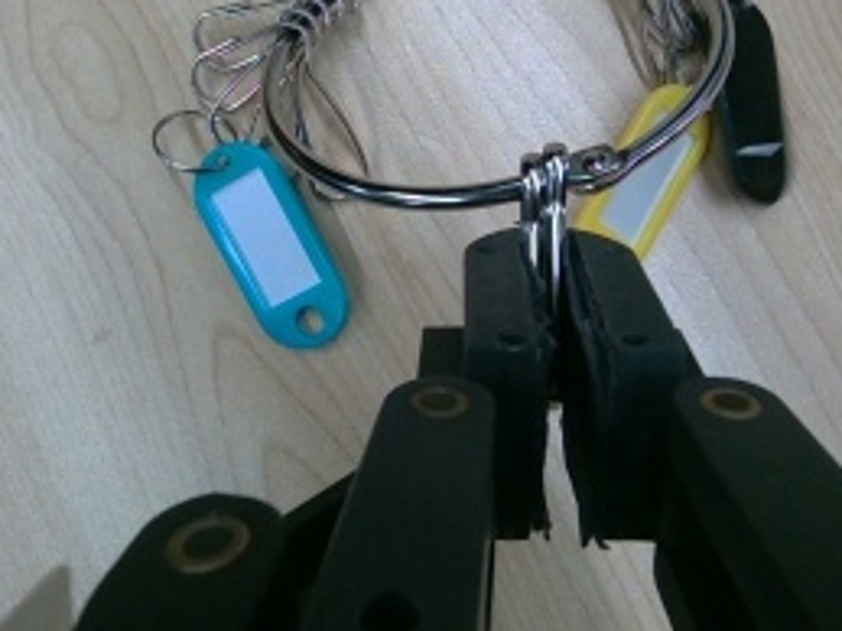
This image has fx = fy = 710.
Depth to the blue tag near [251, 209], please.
It's about 14.3cm away.
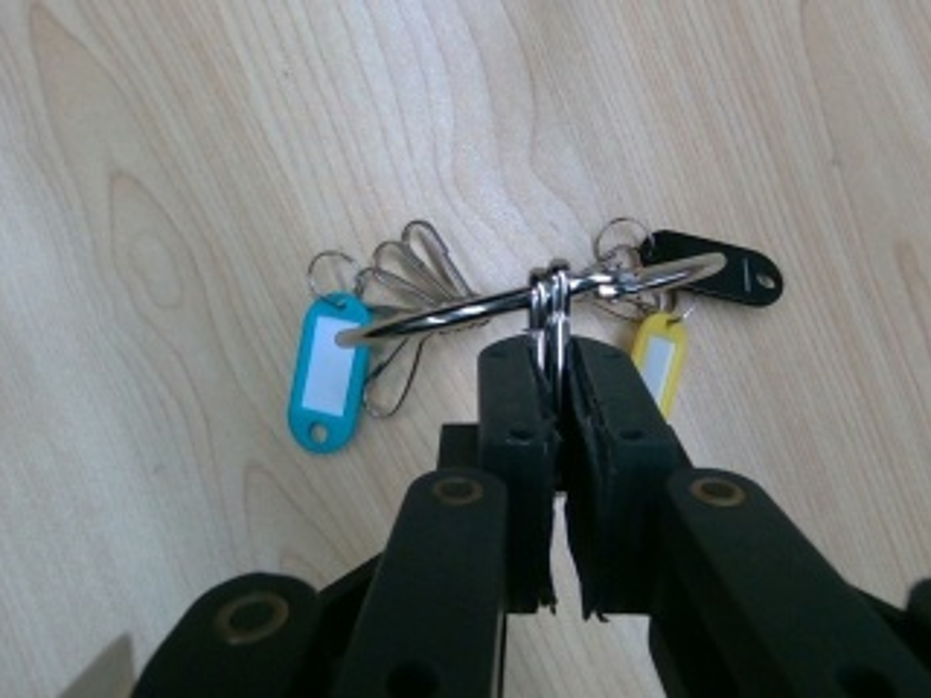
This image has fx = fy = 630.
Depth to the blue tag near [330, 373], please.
It's about 17.9cm away.
